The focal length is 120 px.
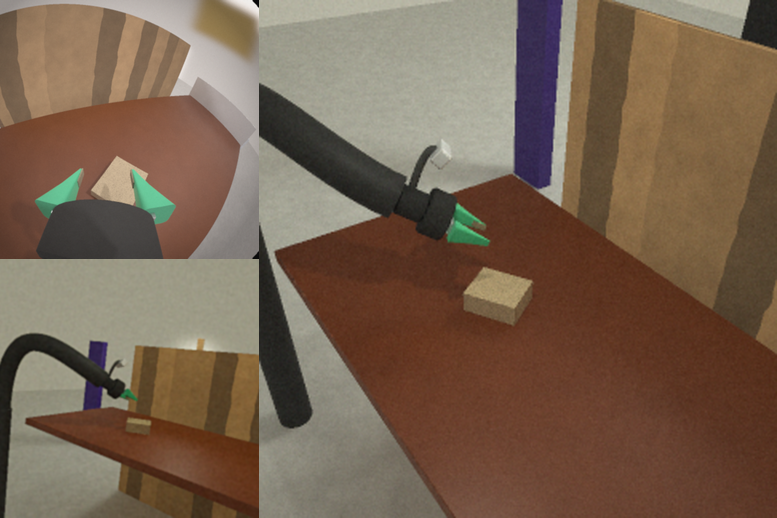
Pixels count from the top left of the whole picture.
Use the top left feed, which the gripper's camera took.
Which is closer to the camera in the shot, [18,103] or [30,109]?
[18,103]

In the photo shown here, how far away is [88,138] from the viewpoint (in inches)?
13.00

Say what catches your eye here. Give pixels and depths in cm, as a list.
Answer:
- box (117, 183): 22.2 cm

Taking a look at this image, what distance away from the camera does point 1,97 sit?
0.287m

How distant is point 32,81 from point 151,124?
554 millimetres

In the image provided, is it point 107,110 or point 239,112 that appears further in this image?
point 239,112

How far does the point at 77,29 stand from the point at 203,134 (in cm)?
76.1

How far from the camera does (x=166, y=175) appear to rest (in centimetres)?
31.3

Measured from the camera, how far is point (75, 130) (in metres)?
0.336

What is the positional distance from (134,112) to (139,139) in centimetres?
14.1

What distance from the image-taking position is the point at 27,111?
430mm

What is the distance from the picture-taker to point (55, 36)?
29.7cm

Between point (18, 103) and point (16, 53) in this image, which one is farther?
point (18, 103)

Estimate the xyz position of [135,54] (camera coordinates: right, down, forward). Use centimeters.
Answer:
(4.8, -42.8, 58.4)

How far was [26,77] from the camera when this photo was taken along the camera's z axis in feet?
1.082

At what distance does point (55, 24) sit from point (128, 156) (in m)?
0.560

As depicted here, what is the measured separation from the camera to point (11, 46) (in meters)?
0.195

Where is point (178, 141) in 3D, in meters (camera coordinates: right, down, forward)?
(0.191, 0.046, 0.431)
